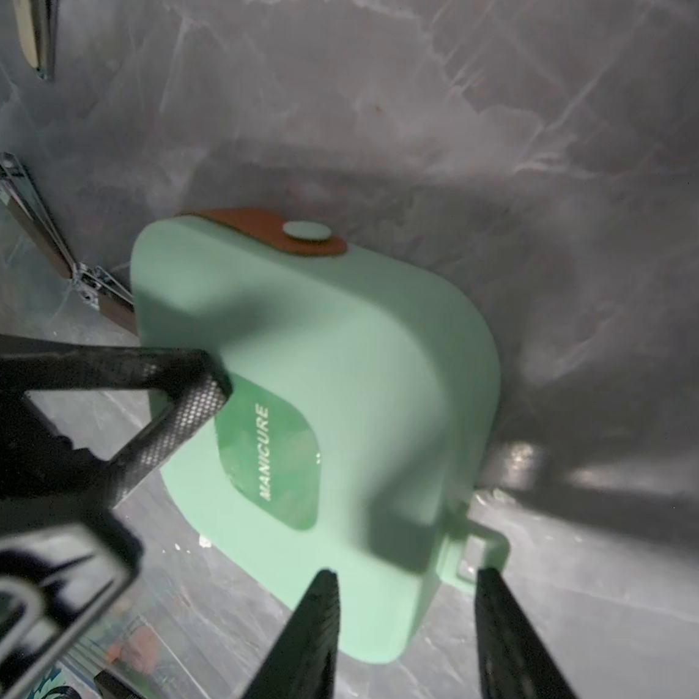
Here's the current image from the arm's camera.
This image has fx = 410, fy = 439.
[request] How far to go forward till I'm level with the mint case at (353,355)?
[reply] 1.1 centimeters
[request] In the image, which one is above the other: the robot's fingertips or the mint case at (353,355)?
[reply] The mint case at (353,355)
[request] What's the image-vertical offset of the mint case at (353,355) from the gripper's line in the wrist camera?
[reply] Up 5.2 centimeters
